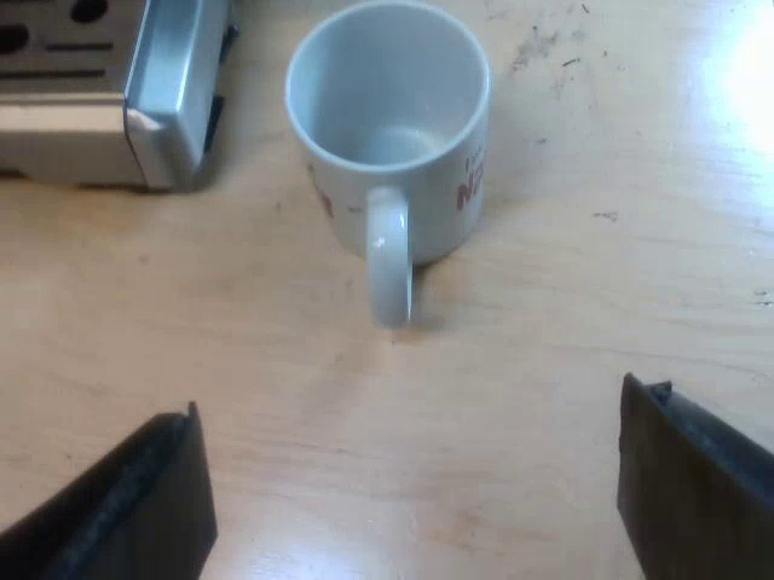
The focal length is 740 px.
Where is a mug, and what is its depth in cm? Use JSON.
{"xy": [388, 85], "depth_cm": 34.8}
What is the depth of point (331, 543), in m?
0.320
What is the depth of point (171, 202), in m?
0.391
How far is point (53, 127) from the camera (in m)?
0.347
